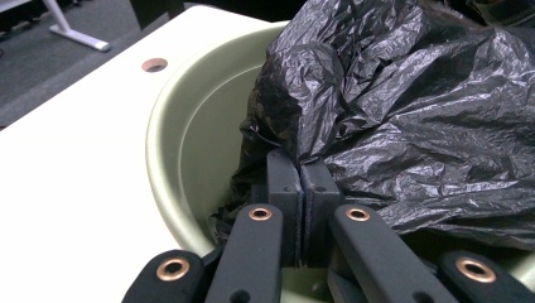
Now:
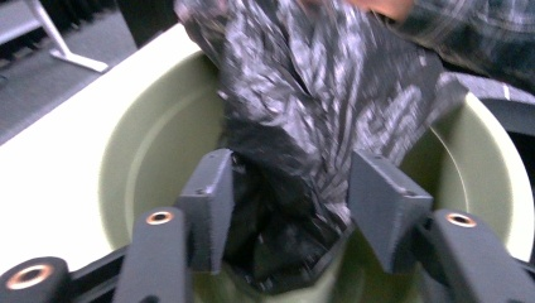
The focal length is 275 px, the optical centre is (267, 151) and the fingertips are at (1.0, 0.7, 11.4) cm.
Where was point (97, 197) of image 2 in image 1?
[160, 166]
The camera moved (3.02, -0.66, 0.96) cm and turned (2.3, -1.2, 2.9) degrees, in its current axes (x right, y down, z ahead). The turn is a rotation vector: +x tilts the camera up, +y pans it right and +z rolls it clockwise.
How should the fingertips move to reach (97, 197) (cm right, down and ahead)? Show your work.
Same point in image 1: (160, 166)
Lens distortion: small
With the camera's turn undone = (160, 166) rotated by (-2.3, 1.2, -2.9) degrees = (167, 182)
Shift in x = 167 - 97 = 70 px
Pixels from centre = 167 - 267 = -100 px
Depth = (focal length * move right - pixels from centre * move ahead) / shift = (275 * 3.02 - (-100) * 0.96) / 70 = (830.5 - (-96)) / 70 = 926.5 / 70 = 13.2 cm
Right of the camera = (x - centre x) * depth / focal length = (97 - 267) * 13.2 / 275 = -8.2 cm
Down from the camera = (y - centre y) * depth / focal length = (197 - 151) * 13.2 / 275 = 2.2 cm
Offset = (right, down, depth) - fingertips = (-8.2, 2.2, 13.2) - (1.0, 0.7, 11.4) = (-9.2, 1.5, 1.8) cm
Between the fingers? no
